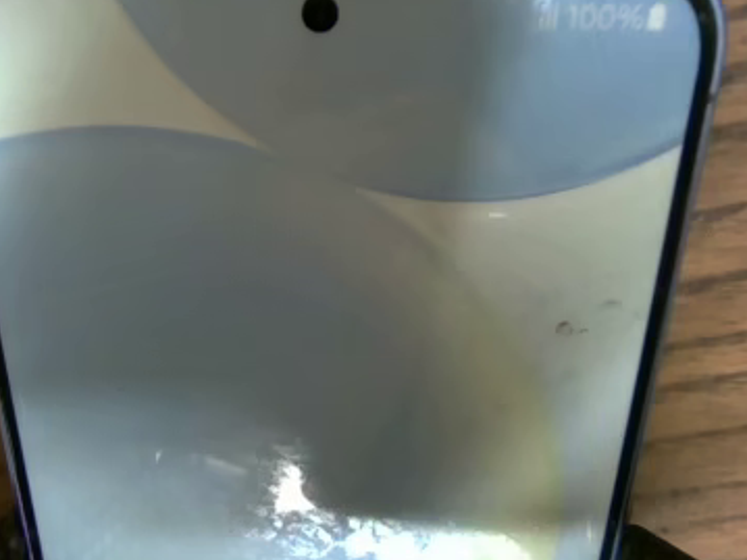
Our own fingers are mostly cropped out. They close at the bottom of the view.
Across and up/down, how far is the phone near [325, 159] from where the TCP is pointing? Answer: right: 1 mm / up: 56 mm
